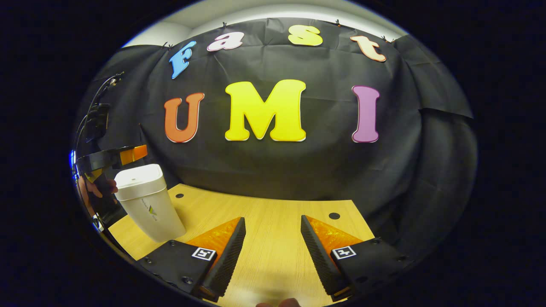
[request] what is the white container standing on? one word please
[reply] table
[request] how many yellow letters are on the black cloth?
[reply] two letters
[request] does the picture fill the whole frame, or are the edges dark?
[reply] the edges are dark because the fisheye view only fills a rounded area in the middle.
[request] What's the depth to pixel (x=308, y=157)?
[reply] 21.7 in
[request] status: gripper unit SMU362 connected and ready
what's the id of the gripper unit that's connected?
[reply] SMU362
